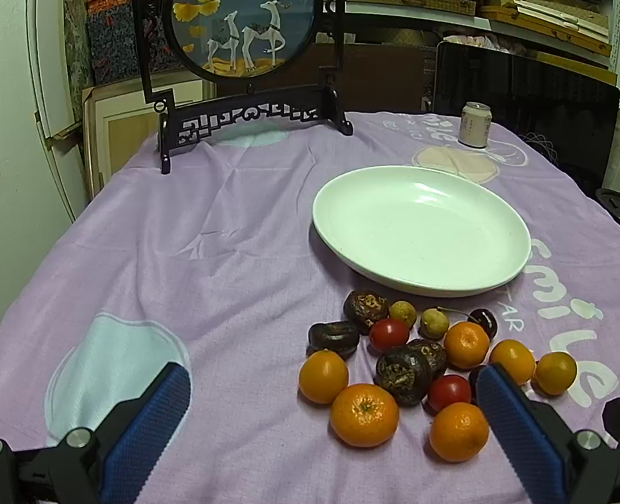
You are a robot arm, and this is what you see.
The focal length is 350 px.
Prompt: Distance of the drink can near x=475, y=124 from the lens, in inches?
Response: The drink can near x=475, y=124 is at a depth of 25.2 in.

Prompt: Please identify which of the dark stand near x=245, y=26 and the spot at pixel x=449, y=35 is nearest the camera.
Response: Of the dark stand near x=245, y=26 and the spot at pixel x=449, y=35, the camera is closer to the dark stand near x=245, y=26.

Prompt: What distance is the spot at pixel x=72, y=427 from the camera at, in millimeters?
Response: Seen from the camera, the spot at pixel x=72, y=427 lies at a depth of 188 mm.

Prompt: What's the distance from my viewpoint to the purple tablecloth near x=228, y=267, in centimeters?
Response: From the viewpoint of this photo, the purple tablecloth near x=228, y=267 is 36.5 cm away.

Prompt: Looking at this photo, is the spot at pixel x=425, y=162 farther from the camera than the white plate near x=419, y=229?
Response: yes

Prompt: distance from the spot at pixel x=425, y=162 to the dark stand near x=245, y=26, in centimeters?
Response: A straight line from the spot at pixel x=425, y=162 to the dark stand near x=245, y=26 would be 41.9 cm long.

